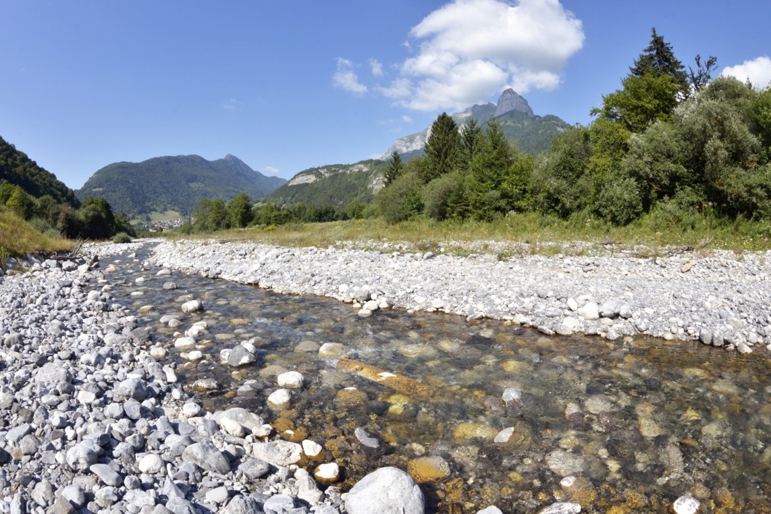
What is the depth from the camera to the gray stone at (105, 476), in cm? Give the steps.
Edge pixels: (94, 464), (119, 486)
Actual size parallel to the image plane: about 26.0 cm
Size in the image = sqrt((119 - 94)^2 + (486 - 464)^2) = 33 px
Focal length: about 410 px
Depth = focal length * actual size / size in the image = 410 * 26.0 / 33 = 323.0 cm
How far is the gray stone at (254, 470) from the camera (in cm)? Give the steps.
Edge pixels: (237, 468), (270, 468)
Actual size parallel to the image plane: about 31.2 cm
Size in the image = 270 - 237 = 33 px
Depth = focal length * actual size / size in the image = 410 * 31.2 / 33 = 387.6 cm
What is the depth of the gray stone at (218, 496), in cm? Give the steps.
Edge pixels: (204, 495), (229, 495)
Actual size parallel to the image plane: about 20.0 cm
Size in the image = 229 - 204 = 25 px
Depth = focal length * actual size / size in the image = 410 * 20.0 / 25 = 328.0 cm
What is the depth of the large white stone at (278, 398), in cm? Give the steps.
Edge pixels: (267, 398), (291, 398)
Actual size parallel to the image plane: about 32.8 cm
Size in the image = 291 - 267 = 24 px
Depth = focal length * actual size / size in the image = 410 * 32.8 / 24 = 560.3 cm
